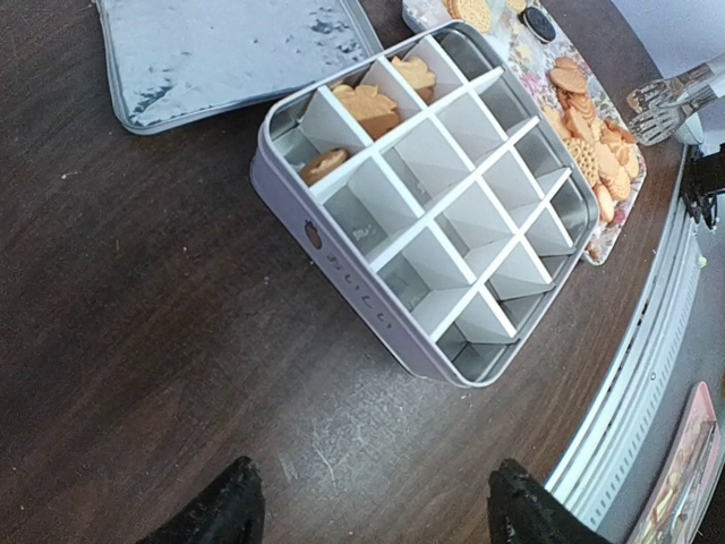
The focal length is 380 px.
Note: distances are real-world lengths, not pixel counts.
distance from pixel <144, 220> to pixel <222, 197> is roughly 1.9in
Pixel <237, 330> has a depth from the camera of 7.9in.
Seen from the camera, pixel <196, 32> lies at a depth of 7.9in.
Of the pair pixel <144, 220> and pixel <523, 407>, the one farther out is pixel <523, 407>.
Pixel <222, 197> appears at a camera distance of 8.0in.
Along the camera's viewing axis, pixel <197, 427> is 7.3in out.
